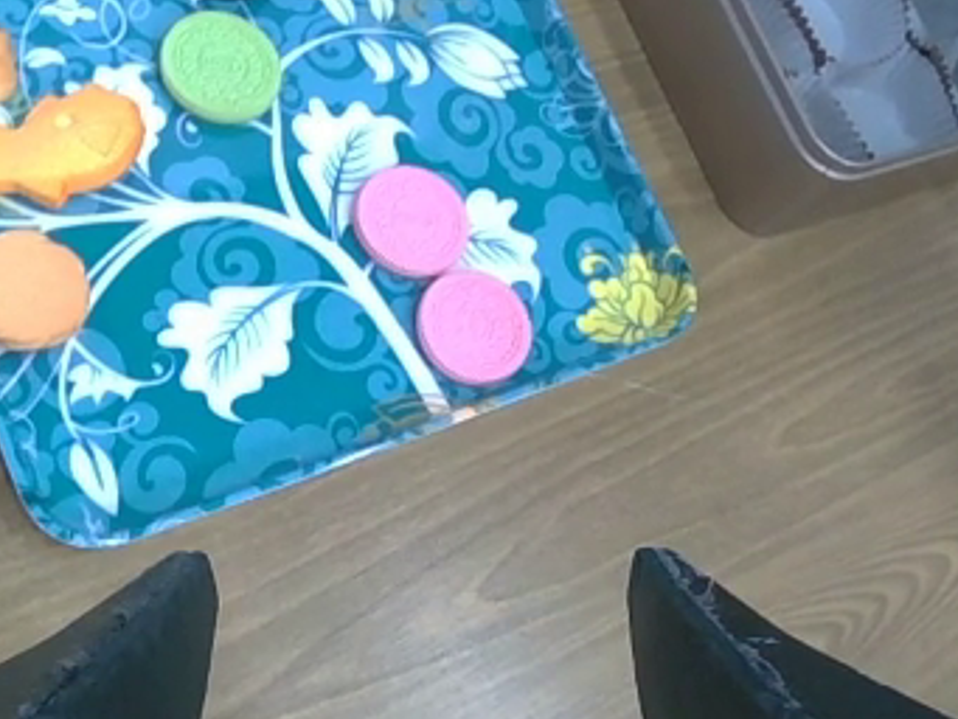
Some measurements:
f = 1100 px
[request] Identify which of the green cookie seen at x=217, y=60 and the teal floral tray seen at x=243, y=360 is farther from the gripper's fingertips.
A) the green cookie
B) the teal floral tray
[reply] A
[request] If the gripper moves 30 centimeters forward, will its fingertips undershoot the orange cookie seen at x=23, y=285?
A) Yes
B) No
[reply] B
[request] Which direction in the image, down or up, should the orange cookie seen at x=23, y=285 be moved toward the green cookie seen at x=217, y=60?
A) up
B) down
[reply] A
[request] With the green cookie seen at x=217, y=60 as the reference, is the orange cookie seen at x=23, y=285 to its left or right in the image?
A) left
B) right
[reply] A
